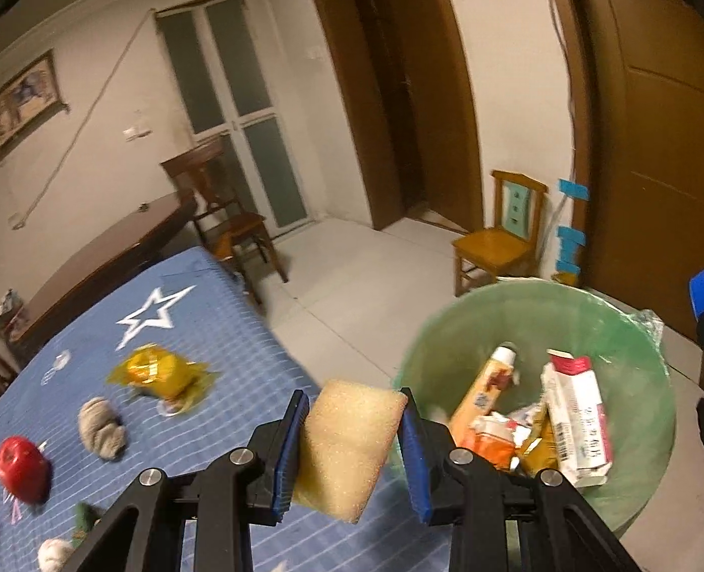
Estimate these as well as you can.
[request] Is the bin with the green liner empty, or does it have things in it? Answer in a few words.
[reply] It has things in it
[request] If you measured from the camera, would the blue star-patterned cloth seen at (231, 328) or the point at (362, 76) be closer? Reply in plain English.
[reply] Looks like the blue star-patterned cloth seen at (231, 328).
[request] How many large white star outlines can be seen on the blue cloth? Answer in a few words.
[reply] One star
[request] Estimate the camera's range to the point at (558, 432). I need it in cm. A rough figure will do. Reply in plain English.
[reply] That's 20 centimetres.
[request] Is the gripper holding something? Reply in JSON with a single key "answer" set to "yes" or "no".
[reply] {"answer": "yes"}
